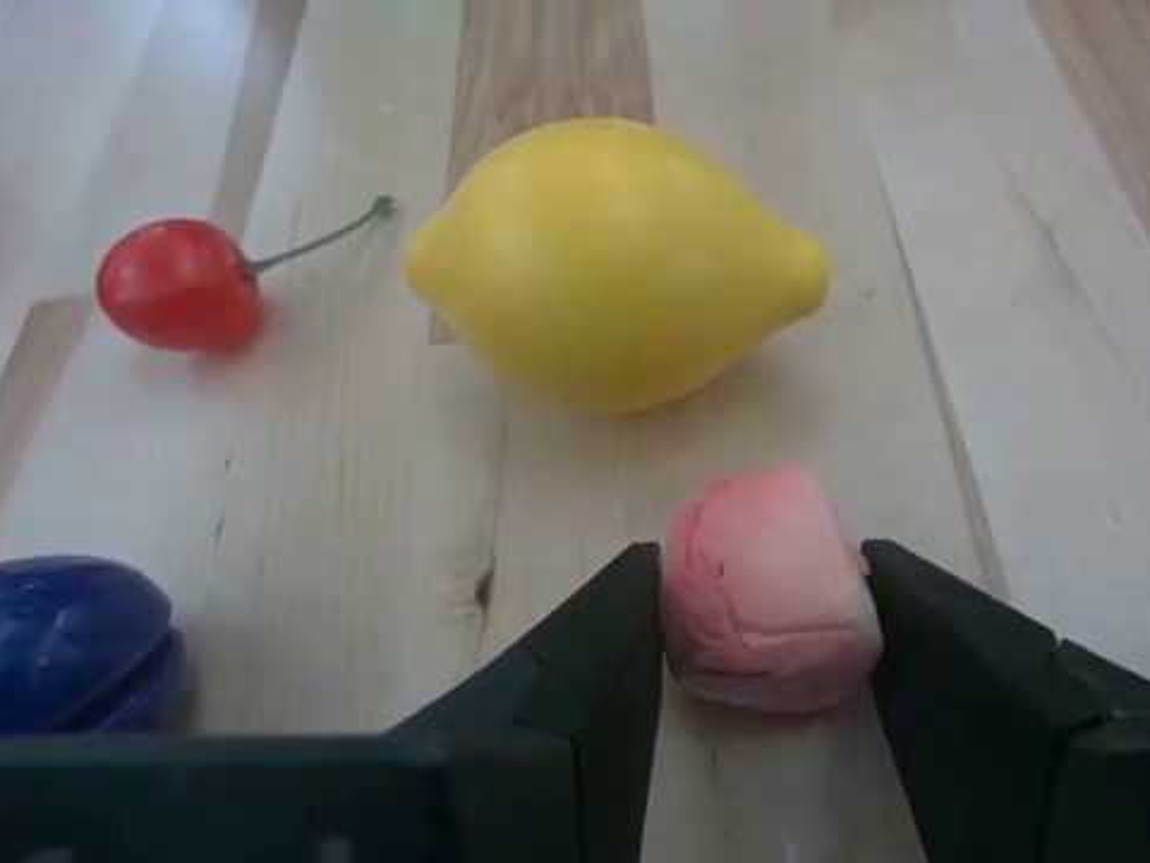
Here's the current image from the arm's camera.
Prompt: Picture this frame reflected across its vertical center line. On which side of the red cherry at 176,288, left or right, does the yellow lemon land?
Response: left

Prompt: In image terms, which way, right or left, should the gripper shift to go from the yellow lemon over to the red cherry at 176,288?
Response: left

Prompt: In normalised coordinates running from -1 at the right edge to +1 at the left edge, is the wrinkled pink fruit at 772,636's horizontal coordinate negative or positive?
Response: negative

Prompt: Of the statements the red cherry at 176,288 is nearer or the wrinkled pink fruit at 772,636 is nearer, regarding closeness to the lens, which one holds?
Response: the wrinkled pink fruit is nearer

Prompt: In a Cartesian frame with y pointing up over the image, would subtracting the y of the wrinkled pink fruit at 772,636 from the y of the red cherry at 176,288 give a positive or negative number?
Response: positive

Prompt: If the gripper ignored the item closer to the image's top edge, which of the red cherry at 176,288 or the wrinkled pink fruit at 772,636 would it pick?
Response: the wrinkled pink fruit

